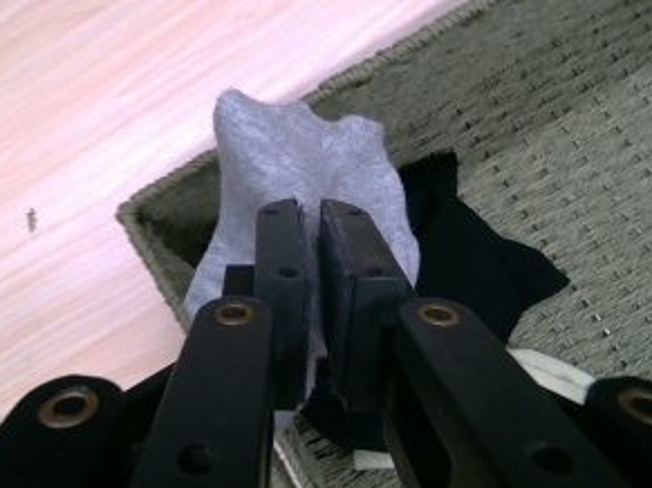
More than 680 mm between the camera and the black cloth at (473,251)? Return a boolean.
false
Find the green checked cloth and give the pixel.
not in frame
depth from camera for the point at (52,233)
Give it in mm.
300 mm
